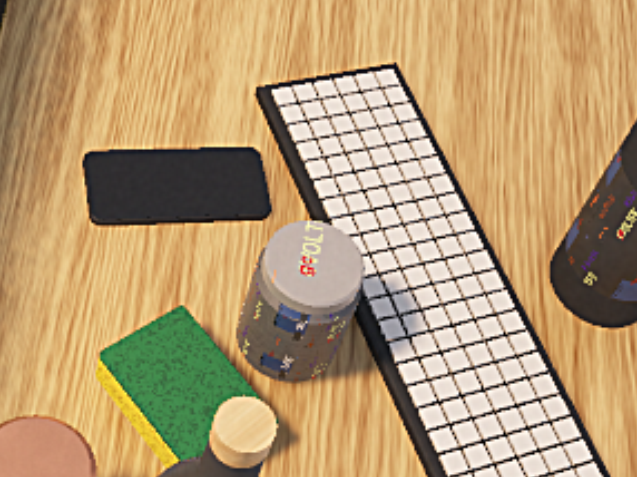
How far is the keyboard near (442, 315) located from the sponge near (170, 384)?
[1] 22.4cm
[2] 13.7cm
Answer: 1
How far is the point at (540, 446) located from the point at (413, 123)?
[1] 86.9cm
[2] 51.0cm
[3] 29.9cm
Answer: 3
How far is the point at (504, 422) located from the point at (299, 270)?
[1] 28.3cm
[2] 20.1cm
Answer: 2
How far is the point at (373, 170) located from the point at (61, 335)?
[1] 17.5cm
[2] 28.7cm
[3] 77.0cm
[4] 47.0cm
Answer: 2
